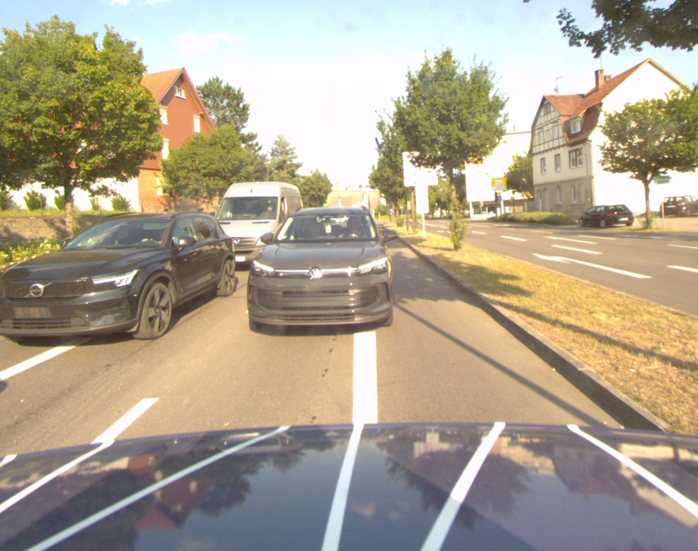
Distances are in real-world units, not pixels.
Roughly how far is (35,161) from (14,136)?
134 cm

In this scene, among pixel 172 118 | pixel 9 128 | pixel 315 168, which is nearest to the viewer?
pixel 9 128

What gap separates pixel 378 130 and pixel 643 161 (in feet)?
46.6

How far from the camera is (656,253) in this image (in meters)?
13.3

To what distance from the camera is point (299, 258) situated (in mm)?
5570

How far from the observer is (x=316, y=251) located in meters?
6.00

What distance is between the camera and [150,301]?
5323mm

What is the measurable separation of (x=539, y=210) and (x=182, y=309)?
139 feet

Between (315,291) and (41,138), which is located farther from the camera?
(41,138)

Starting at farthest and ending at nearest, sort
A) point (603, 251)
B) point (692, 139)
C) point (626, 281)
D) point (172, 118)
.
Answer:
point (172, 118) → point (692, 139) → point (603, 251) → point (626, 281)

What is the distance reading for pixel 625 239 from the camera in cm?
1828

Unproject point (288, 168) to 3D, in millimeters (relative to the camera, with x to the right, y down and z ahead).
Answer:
(-7528, -13585, 51359)

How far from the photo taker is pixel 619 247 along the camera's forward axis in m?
15.5

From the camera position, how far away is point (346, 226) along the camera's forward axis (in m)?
6.44

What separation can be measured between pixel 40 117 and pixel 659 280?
17622mm

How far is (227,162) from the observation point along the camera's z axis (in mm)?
24010

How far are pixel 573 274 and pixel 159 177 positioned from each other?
31.9 meters

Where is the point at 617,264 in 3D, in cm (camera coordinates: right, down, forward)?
(723, -31, 1107)

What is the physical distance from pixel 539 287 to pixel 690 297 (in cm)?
238

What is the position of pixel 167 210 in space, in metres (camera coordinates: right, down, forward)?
(-15.13, -5.57, 34.84)

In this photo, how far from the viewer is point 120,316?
15.9 ft

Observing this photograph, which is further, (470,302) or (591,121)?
(591,121)
